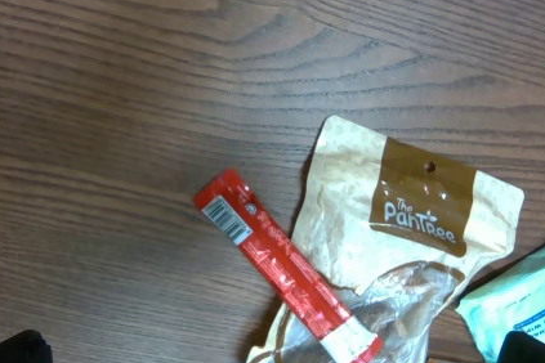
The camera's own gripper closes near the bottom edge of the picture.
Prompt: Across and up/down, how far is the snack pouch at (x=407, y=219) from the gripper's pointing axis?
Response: 8.9cm to the right / 5.2cm down

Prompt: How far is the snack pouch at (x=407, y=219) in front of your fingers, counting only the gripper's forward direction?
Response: About 16.4cm

